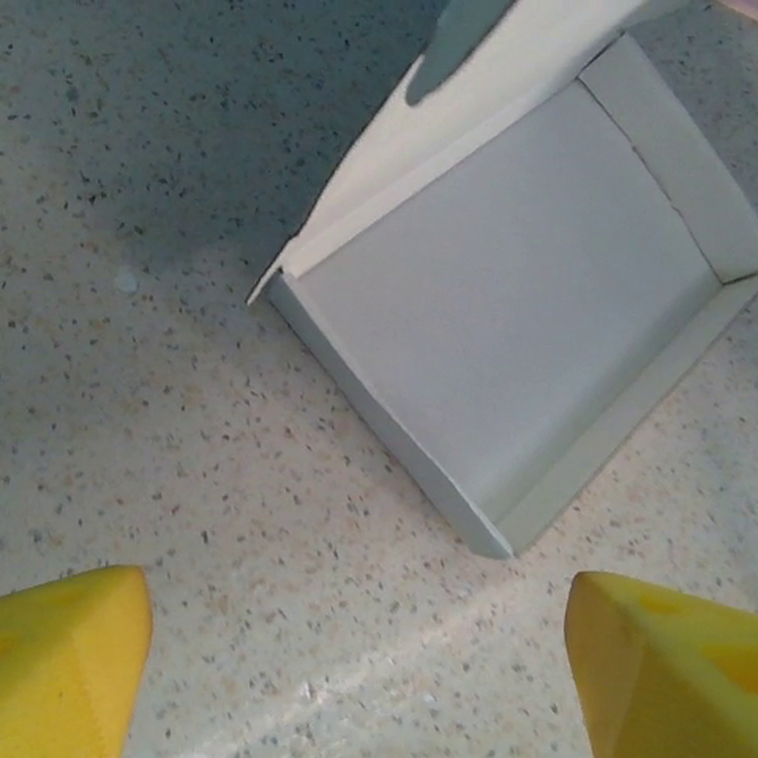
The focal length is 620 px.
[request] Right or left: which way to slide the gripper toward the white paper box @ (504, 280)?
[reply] right
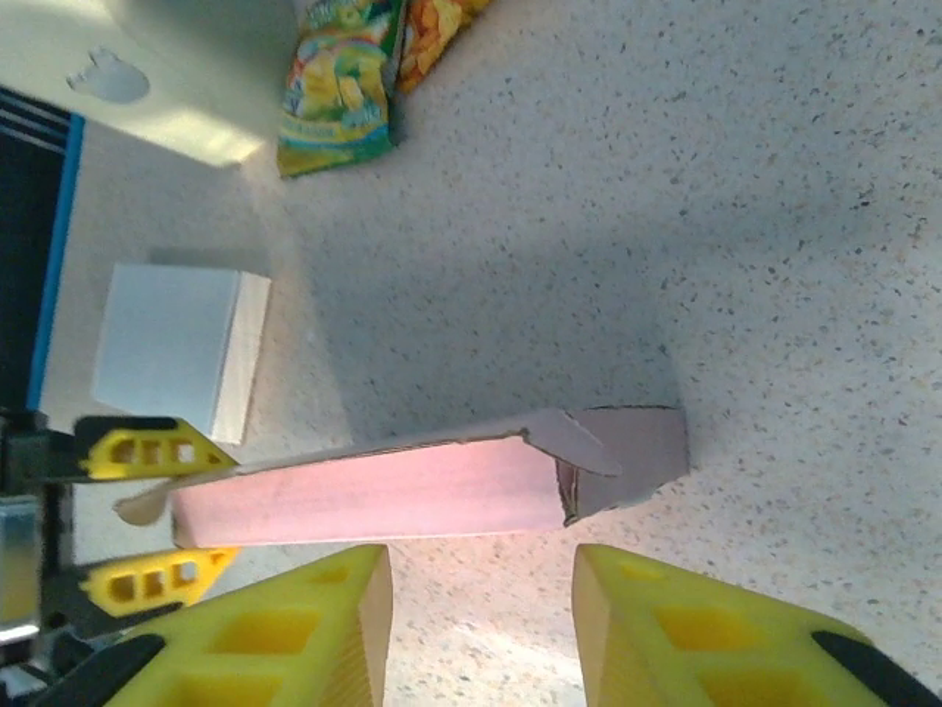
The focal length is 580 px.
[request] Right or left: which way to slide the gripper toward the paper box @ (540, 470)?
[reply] right
